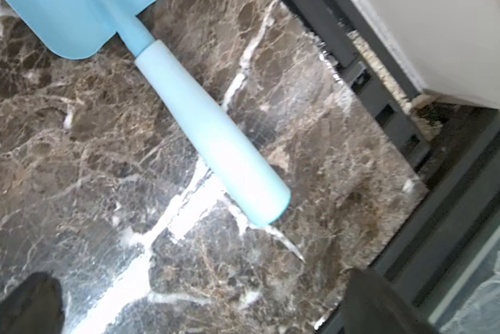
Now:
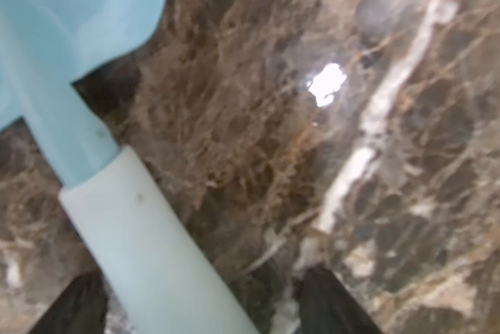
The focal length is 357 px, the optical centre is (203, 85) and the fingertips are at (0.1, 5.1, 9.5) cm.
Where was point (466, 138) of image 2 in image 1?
[279, 75]
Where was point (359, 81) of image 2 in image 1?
[239, 44]
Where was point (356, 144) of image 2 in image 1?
[237, 71]
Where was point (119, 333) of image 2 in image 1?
[116, 166]
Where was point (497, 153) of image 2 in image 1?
[292, 84]
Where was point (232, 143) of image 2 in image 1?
[187, 62]
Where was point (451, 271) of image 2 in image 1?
[277, 144]
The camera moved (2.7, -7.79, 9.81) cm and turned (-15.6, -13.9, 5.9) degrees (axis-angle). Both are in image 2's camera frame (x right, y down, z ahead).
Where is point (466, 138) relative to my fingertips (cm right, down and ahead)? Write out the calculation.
Match in image 1: (279, 75)
Lens distortion: small
With the camera's turn undone = (279, 75) rotated by (15.6, 13.9, -5.9) degrees = (377, -46)
Parallax in y = -46 - 138 = -184 px
Pixels from centre = -46 - 85 = -131 px
Depth = (focal length * move down - pixels from centre * move ahead) / parallax = (357 * (-7.79) - (-131) * 9.81) / (-184) = (-2781.03 - (-1285.11)) / (-184) = -1495.92 / (-184) = 8.1 cm
Right of the camera = (x - centre x) * depth / focal length = (466 - 203) * 8.1 / 357 = 6.0 cm
Down from the camera = (y - centre y) * depth / focal length = (138 - 85) * 8.1 / 357 = 1.2 cm
Offset = (right, down, depth) - fingertips = (6.0, 1.2, 8.1) - (0.1, 5.1, 9.5) = (5.9, -3.9, -1.4) cm
Between the fingers? no
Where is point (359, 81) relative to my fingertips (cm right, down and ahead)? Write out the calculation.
Match in image 1: (239, 44)
Lens distortion: small
With the camera's turn undone = (239, 44) rotated by (15.6, 13.9, -5.9) degrees = (327, -75)
Parallax in y = -75 - 81 = -156 px
Pixels from centre = -75 - 85 = -160 px
Depth = (focal length * move down - pixels from centre * move ahead) / parallax = (357 * (-7.79) - (-160) * 9.81) / (-156) = (-2781.03 - (-1569.6)) / (-156) = -1211.43 / (-156) = 7.8 cm
Right of the camera = (x - centre x) * depth / focal length = (359 - 203) * 7.8 / 357 = 3.4 cm
Down from the camera = (y - centre y) * depth / focal length = (81 - 85) * 7.8 / 357 = -0.1 cm
Offset = (right, down, depth) - fingertips = (3.4, -0.1, 7.8) - (0.1, 5.1, 9.5) = (3.3, -5.2, -1.7) cm
Between the fingers? no
